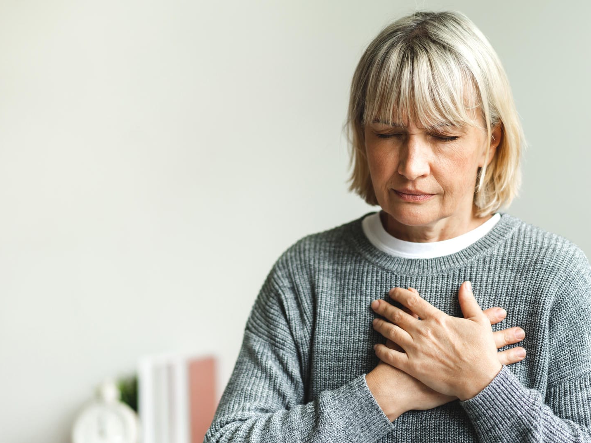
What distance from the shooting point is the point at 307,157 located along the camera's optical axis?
265 centimetres

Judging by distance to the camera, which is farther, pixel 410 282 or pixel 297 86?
pixel 297 86

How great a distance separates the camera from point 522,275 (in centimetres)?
114

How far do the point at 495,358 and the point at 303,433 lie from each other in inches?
12.9

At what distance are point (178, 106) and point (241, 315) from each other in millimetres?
870

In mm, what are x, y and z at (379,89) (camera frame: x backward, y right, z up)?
(-1099, 136, 214)

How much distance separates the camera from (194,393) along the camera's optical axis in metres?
2.62

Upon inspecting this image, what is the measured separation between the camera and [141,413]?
8.09 feet

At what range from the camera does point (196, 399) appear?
263 cm

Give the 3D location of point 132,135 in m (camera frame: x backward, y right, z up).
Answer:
(-2.72, -0.64, 0.34)

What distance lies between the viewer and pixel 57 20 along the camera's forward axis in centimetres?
270

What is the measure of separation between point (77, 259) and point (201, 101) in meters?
0.80

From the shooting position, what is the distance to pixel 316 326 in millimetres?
1230

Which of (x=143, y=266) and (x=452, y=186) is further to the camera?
(x=143, y=266)

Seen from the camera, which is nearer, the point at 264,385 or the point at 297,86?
the point at 264,385

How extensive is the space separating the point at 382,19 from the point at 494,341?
173cm

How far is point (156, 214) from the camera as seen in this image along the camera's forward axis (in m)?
2.74

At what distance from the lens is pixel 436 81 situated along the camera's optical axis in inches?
41.6

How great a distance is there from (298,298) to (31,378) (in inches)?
73.7

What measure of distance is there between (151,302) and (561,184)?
1.62 meters

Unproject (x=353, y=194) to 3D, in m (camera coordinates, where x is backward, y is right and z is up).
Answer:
(-2.55, 0.22, 0.10)
